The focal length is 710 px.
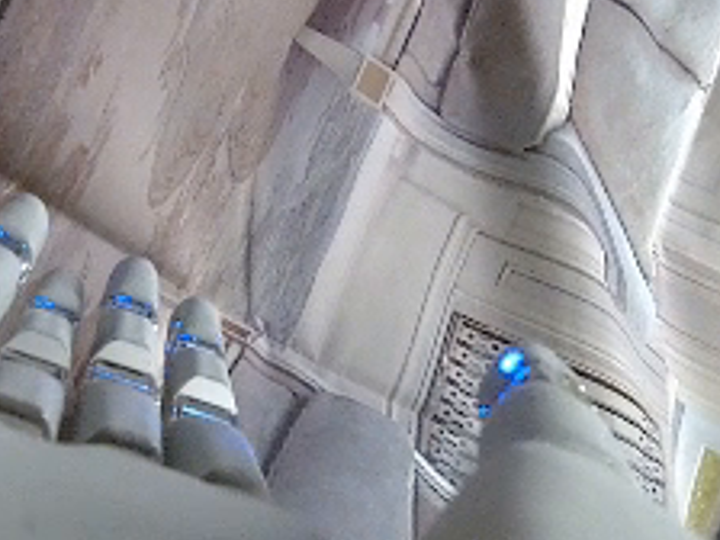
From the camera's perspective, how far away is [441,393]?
0.51m

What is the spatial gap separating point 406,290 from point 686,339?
0.29 m

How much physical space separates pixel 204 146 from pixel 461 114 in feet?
0.66

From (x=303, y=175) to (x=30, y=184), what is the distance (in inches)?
6.95

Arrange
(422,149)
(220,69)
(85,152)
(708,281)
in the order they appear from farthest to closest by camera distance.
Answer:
(708,281)
(422,149)
(220,69)
(85,152)

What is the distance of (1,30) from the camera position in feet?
1.21

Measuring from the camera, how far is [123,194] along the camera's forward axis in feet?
1.37

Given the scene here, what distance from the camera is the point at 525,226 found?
54.1 centimetres

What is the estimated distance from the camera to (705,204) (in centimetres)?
69.3

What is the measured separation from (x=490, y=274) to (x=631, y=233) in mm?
160

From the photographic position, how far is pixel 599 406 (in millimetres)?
530

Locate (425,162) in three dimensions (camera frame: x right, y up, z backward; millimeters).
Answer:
(42, 72, -532)

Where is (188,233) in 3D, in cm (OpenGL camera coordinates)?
(-11.2, 2.2, -44.3)

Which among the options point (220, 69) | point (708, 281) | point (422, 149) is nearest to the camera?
point (220, 69)

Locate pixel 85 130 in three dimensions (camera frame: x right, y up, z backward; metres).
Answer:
(-0.164, 0.077, -0.400)

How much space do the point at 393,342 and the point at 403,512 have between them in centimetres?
10.4

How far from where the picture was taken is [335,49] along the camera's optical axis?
0.48 meters

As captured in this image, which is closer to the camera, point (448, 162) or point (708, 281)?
point (448, 162)

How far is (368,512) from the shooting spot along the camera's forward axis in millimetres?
452

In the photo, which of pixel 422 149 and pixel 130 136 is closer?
pixel 130 136

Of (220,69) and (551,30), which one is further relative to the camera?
(551,30)

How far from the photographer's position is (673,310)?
2.220 ft

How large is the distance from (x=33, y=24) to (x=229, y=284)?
18.7 cm
